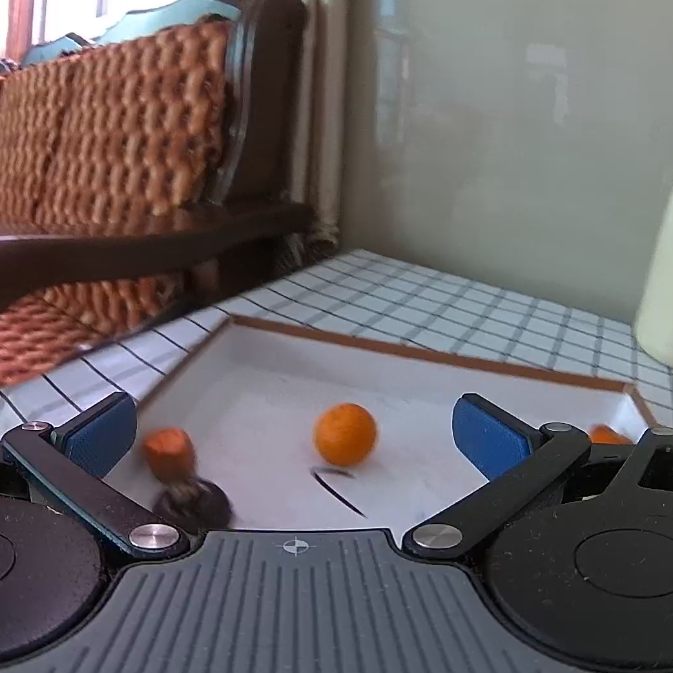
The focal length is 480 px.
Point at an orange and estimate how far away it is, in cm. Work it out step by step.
Location: (343, 434)
Opposite edges: (322, 459), (369, 412)
Apparent span = sqrt((369 - 322)^2 + (459 - 412)^2) = 66 px
Real span ≈ 4.1 cm
Depth = focal length * real span / apparent span = 480 * 4.1 / 66 = 29.8 cm
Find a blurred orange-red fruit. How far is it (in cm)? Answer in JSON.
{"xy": [169, 452], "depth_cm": 25.0}
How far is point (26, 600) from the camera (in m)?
0.042
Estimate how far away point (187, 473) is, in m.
0.253
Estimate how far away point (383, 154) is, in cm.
71.8
